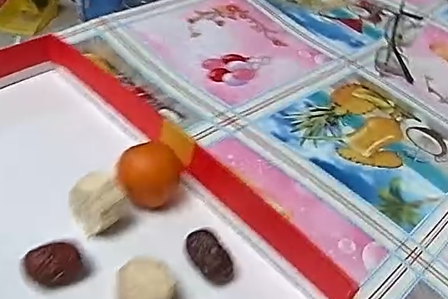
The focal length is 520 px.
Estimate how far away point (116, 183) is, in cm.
23.6
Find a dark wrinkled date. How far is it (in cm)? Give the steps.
Position in the image: (205, 250)
Endpoints: (191, 233), (229, 281)
Size in the image = sqrt((229 - 191)^2 + (281 - 233)^2) = 61 px
Physical size ≈ 2.6 cm
Distance from the camera = focal length * physical size / size in the image = 520 * 2.6 / 61 = 22.2 cm
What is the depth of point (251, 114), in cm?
32.0
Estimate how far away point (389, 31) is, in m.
0.415
